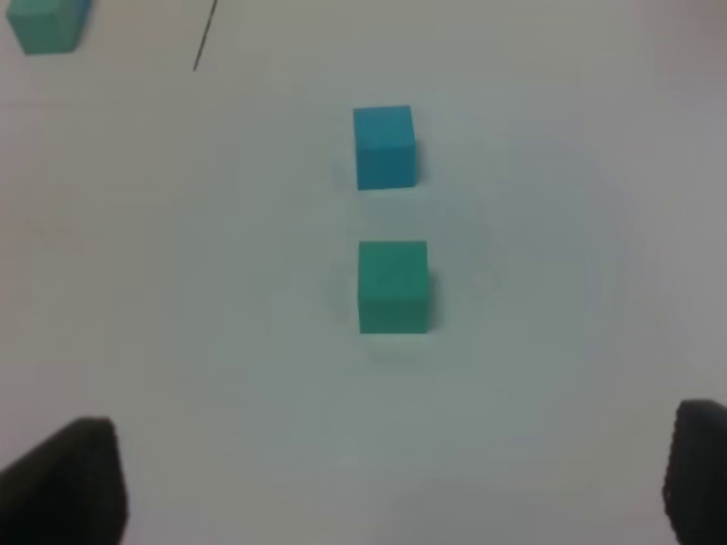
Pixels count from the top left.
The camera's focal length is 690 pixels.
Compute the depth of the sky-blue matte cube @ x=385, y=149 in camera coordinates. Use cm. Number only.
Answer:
46
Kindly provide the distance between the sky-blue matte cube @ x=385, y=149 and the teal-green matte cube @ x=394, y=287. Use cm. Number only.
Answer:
11
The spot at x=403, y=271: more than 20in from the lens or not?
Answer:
No
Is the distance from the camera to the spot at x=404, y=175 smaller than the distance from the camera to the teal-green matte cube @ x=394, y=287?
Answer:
No
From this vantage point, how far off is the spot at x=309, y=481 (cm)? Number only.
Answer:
36
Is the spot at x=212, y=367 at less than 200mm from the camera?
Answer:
No
